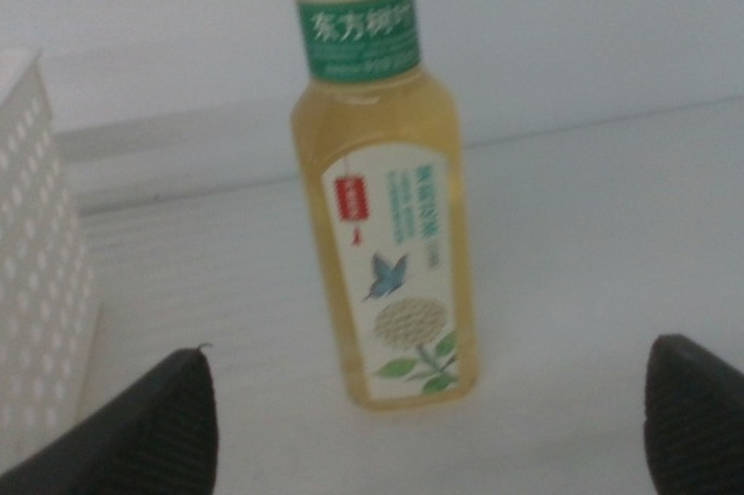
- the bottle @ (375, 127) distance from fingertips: 12 centimetres.
